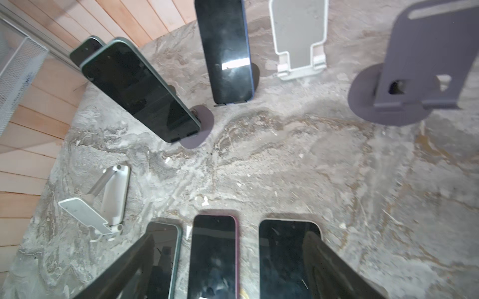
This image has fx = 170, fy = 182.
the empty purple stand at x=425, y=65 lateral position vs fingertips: Right by 0.173 m.
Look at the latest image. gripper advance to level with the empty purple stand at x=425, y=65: 0.096 m.
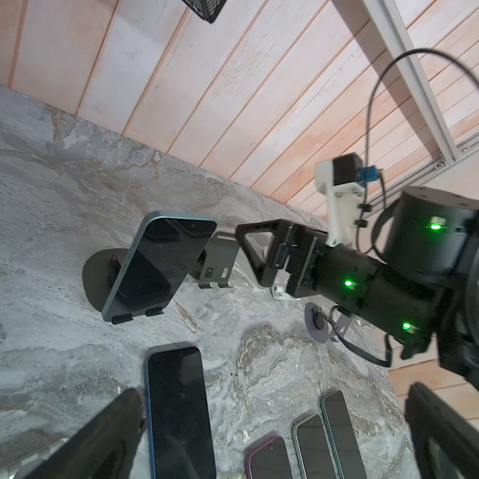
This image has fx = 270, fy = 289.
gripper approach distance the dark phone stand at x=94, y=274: 0.210 m.
